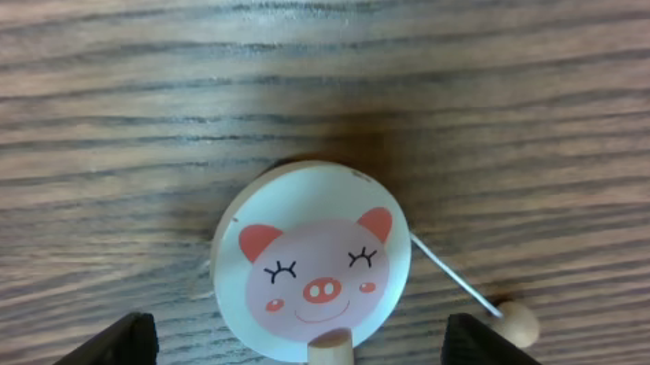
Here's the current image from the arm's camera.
> tcp to the pig-face drum toy seen at x=348, y=269 along the approach axis, how far
Close to 1.5cm.
> Q: lateral offset of the pig-face drum toy seen at x=348, y=269 from the end effector's fingertips.
That's 1.3cm right.
